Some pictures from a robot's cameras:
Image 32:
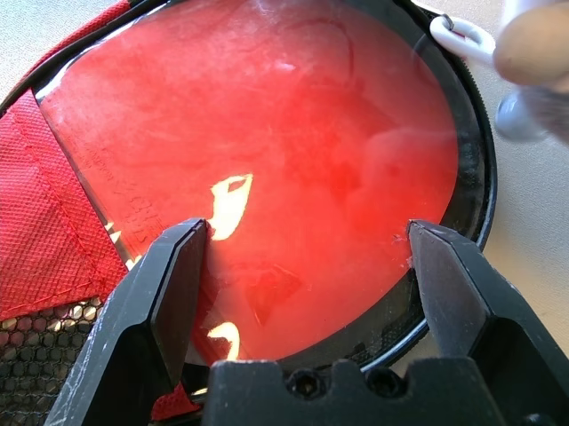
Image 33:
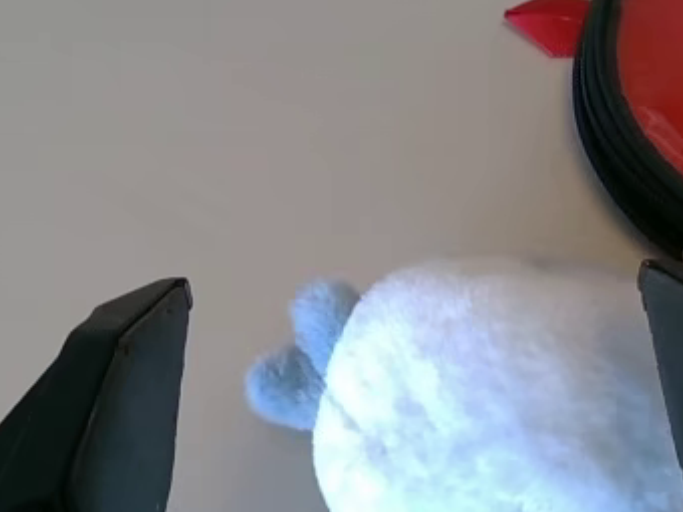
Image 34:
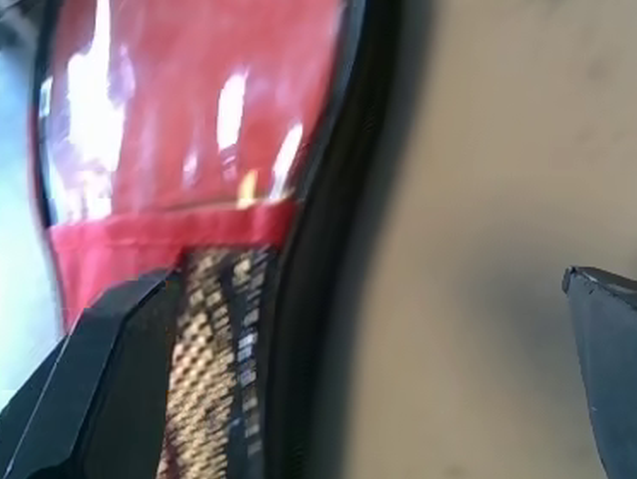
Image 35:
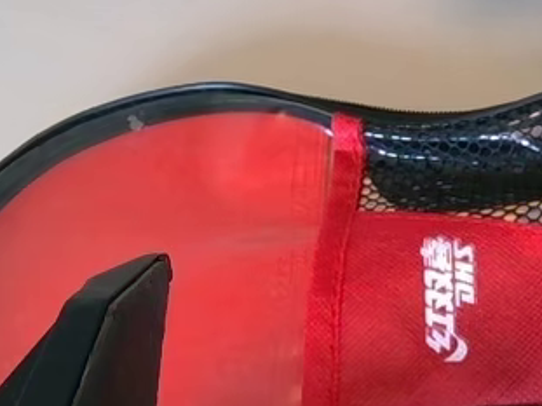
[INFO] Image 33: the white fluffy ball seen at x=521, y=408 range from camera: 16.4cm.
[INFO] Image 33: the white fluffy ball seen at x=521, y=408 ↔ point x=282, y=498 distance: 9.2cm.
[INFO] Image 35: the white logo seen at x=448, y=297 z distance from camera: 19.9cm.
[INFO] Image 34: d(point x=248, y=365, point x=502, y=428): 6.9cm.
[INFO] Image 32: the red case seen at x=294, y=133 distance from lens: 14.2cm.
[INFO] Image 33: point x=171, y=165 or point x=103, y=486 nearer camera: Point x=103, y=486.
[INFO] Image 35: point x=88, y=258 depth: 27.0cm.
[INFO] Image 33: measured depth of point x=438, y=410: 17.3cm.
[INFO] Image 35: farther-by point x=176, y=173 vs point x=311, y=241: 4.1cm.
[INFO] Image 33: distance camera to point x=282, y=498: 22.8cm.
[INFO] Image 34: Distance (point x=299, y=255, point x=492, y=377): 5.9cm.
